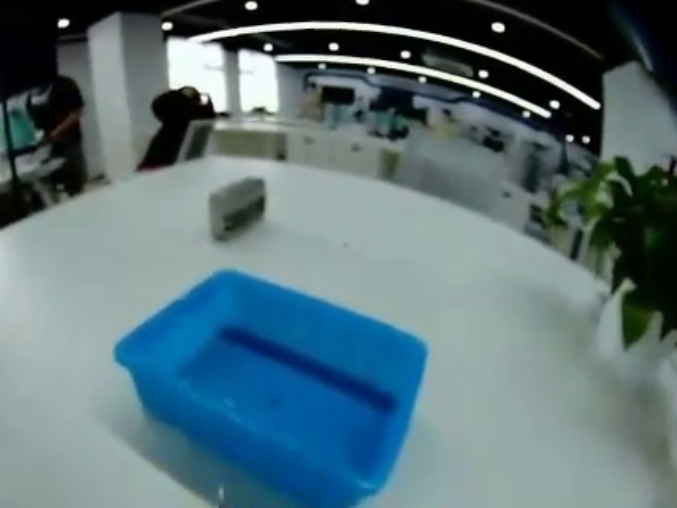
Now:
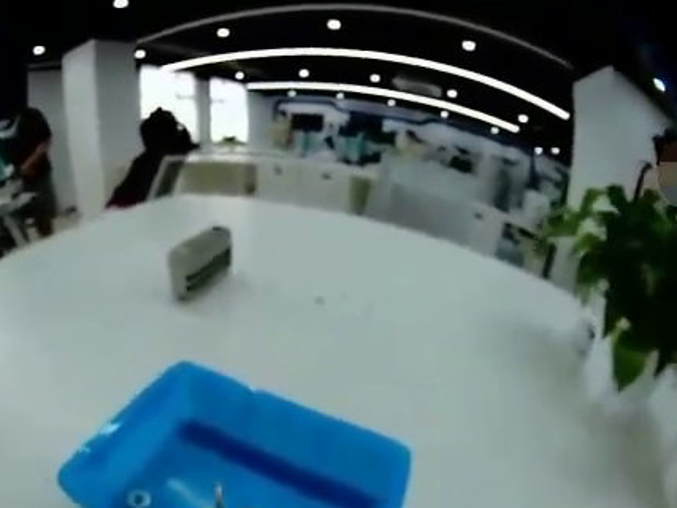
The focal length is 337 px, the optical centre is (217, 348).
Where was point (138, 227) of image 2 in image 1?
[172, 183]
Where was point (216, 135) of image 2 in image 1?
[246, 105]
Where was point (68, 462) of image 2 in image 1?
[124, 340]
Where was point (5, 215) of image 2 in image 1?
[35, 180]
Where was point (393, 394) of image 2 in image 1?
[413, 322]
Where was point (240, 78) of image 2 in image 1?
[268, 50]
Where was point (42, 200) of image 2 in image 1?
[72, 167]
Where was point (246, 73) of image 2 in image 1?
[275, 46]
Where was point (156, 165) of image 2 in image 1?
[183, 131]
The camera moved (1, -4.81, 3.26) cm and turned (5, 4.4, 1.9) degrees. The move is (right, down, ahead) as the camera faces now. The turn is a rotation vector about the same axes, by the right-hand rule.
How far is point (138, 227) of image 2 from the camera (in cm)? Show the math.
In image 1: (172, 183)
Lens distortion: too large to triangulate
Estimated depth ≈ 73.1 cm
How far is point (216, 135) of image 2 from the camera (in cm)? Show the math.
In image 1: (246, 105)
Lens distortion: too large to triangulate
Estimated depth ≈ 526.8 cm
